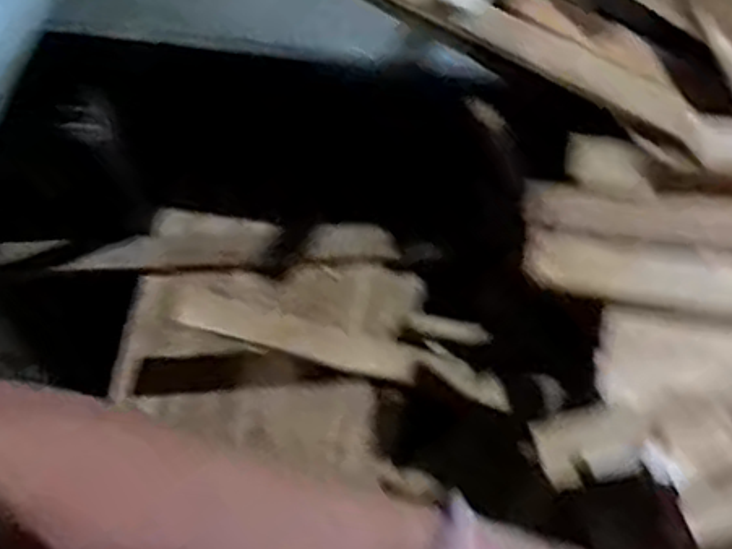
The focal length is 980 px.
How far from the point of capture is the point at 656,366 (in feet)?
2.429

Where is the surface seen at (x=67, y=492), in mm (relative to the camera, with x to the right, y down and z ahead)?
(-114, 83, 378)

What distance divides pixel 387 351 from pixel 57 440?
2.325 ft

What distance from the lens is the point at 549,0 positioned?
0.923 metres

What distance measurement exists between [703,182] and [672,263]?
92mm

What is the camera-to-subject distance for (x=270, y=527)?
1.297 feet

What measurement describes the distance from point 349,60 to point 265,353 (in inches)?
12.48

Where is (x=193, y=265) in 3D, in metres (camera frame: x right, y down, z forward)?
(-0.195, -0.010, 1.115)

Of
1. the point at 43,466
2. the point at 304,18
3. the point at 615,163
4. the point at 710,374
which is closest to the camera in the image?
the point at 43,466

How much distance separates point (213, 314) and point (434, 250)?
0.279 metres

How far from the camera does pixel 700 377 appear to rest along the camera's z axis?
2.394 feet

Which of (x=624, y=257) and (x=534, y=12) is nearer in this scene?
(x=624, y=257)

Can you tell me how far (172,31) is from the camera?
977 millimetres

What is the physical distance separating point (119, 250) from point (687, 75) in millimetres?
633

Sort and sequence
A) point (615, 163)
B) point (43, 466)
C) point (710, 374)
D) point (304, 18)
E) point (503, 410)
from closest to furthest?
point (43, 466)
point (710, 374)
point (615, 163)
point (304, 18)
point (503, 410)

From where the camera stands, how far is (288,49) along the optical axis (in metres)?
0.985

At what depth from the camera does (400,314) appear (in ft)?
3.568

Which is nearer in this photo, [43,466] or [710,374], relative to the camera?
[43,466]

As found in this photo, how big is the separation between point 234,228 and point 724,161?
1.807ft

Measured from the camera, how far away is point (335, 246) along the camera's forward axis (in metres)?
1.117

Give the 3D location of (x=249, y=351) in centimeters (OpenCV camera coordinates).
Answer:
(-12.4, 8.2, 104.9)

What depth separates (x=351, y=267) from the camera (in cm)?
110.2

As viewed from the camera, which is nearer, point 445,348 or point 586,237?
point 586,237
